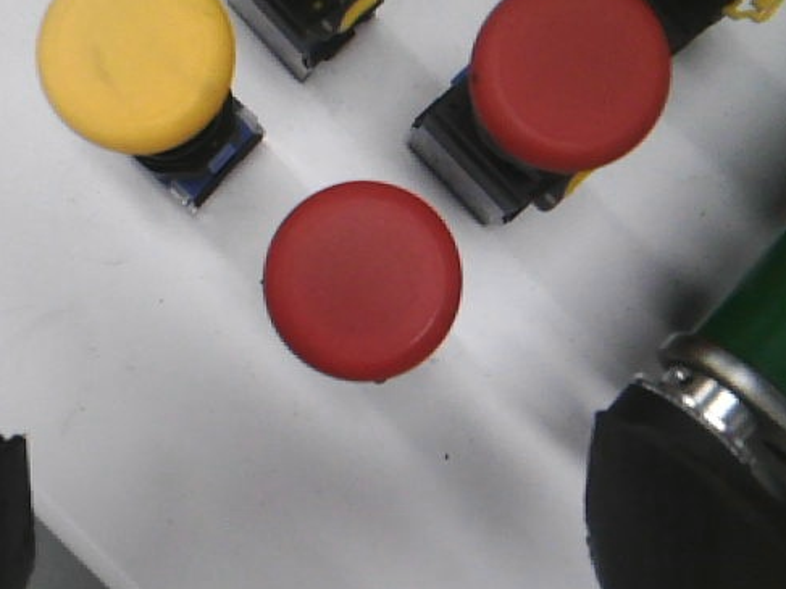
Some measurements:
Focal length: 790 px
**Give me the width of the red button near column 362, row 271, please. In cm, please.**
3.7 cm

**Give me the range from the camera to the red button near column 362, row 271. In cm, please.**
15.0 cm

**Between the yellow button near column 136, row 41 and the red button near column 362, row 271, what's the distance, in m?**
0.062 m

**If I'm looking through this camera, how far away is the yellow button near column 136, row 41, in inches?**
6.0 in

